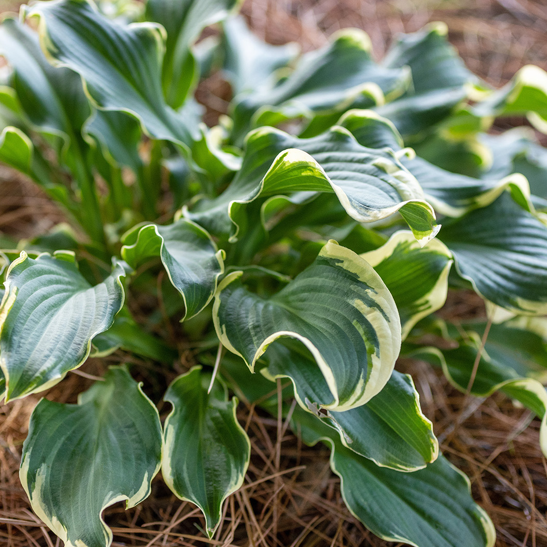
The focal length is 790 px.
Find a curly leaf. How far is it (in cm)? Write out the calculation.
Position in the image: (320, 173)
Endpoints: (186, 214), (418, 186)
Span in pixels = √((418 − 186)² + (214 − 186)²) = 234 px
Real span ≈ 14.5 cm
Distance = focal length × real span / span in pixels = 790 × 14.5 / 234 = 49.0 cm
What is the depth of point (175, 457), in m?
0.520
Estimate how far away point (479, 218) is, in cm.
59.4
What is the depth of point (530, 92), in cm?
68.8
